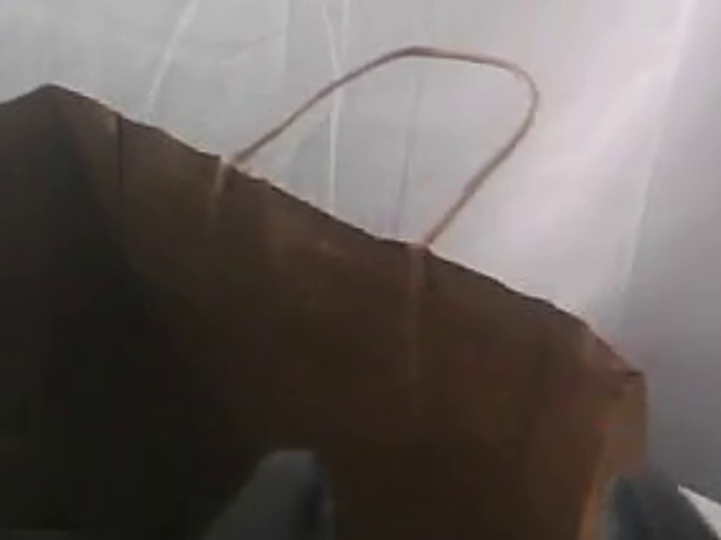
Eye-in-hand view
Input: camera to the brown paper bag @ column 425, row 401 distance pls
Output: 34.7 cm
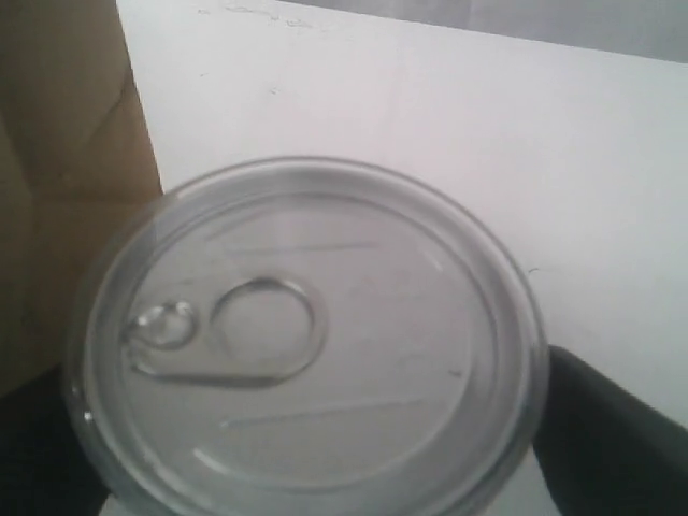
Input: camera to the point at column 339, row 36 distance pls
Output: 39.7 cm
